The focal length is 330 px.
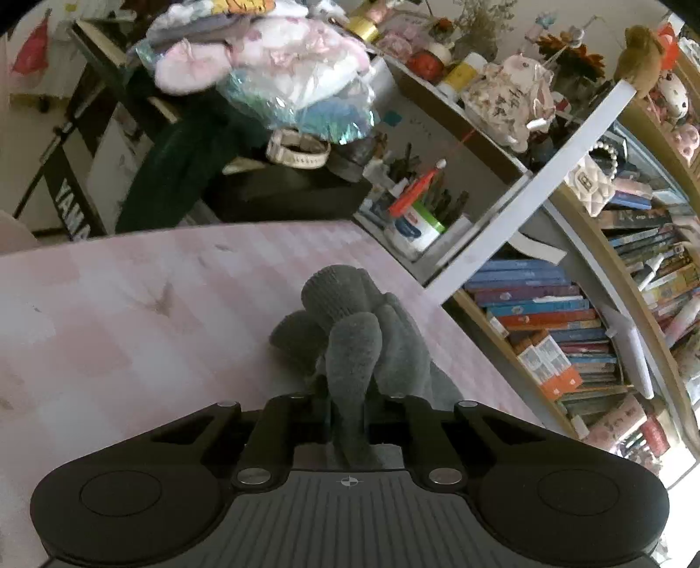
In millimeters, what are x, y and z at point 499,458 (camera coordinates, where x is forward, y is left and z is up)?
(62, -33, -35)

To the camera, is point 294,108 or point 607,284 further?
point 607,284

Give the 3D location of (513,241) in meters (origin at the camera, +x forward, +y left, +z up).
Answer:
(0.540, -0.297, 0.111)

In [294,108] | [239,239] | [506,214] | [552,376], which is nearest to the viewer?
[239,239]

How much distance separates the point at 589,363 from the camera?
0.572 metres

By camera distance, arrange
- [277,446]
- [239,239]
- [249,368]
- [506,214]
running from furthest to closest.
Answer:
[506,214]
[239,239]
[249,368]
[277,446]

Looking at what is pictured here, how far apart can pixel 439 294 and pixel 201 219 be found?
411 mm

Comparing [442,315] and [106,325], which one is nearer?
[106,325]

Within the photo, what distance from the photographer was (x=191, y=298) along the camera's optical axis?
0.172 m

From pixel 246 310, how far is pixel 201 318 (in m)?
0.037

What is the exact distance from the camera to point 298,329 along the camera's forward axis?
7.17 inches

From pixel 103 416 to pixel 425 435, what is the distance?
0.377 feet

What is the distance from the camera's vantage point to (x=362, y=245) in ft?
1.642

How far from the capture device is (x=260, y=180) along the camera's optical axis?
1.126 feet

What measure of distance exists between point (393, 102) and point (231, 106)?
24.47 inches

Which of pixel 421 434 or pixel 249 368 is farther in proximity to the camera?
pixel 249 368

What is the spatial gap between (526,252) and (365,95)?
0.394 m

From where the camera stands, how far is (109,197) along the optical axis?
87.1cm

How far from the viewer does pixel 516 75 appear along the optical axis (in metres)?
0.423

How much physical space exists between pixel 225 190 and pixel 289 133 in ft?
0.527

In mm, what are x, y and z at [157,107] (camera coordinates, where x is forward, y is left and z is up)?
(313, 252, 253)

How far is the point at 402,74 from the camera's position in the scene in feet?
1.884

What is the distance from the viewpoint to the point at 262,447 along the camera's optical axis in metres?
0.070
